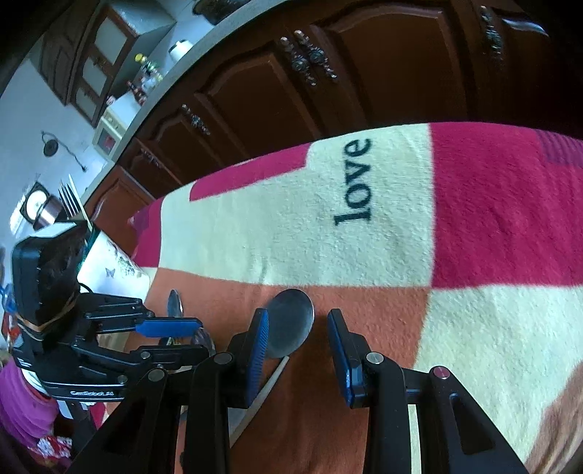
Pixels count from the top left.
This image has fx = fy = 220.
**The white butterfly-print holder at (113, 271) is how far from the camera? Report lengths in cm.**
23.4 cm

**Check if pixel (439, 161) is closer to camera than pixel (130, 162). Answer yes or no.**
yes

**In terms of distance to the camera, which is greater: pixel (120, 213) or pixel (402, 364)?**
pixel (120, 213)

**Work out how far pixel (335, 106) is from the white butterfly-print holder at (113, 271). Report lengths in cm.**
55.8 cm

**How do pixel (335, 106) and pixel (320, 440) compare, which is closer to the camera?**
pixel (320, 440)

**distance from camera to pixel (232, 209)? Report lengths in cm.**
19.8 cm

